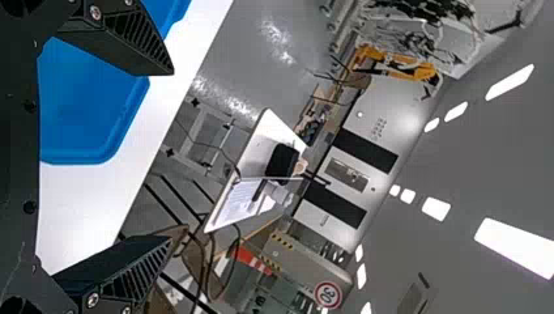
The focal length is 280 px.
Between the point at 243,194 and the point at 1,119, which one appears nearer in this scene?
the point at 1,119

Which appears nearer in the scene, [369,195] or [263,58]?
[263,58]

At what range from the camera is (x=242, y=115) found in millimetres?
2785

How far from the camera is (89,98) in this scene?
0.34 meters

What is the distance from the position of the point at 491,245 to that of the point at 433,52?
235.2 cm

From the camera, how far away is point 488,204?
3459 millimetres

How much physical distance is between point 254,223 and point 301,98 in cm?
305.0

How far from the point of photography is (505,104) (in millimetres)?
4542

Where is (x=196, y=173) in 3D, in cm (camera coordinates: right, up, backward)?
(-69.8, -15.1, -244.8)

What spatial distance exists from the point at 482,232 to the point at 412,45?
2.35m

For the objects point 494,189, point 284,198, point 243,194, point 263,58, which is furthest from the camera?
point 494,189

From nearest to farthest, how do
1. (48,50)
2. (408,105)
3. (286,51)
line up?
1. (48,50)
2. (286,51)
3. (408,105)

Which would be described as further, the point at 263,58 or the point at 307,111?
the point at 307,111

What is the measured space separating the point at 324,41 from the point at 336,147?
6760mm

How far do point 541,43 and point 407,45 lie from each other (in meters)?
2.66

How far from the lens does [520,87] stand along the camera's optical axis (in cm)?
430.9

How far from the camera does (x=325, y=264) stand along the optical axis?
7.98 metres

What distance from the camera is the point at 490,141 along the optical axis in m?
4.32

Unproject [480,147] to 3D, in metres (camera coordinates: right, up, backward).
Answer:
(3.312, 0.143, -4.578)

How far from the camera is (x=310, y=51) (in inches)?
140.68

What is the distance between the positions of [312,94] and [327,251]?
267.55 inches

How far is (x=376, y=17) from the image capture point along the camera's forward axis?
445.4 cm

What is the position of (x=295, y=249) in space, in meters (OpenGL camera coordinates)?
(0.533, -2.676, -8.103)
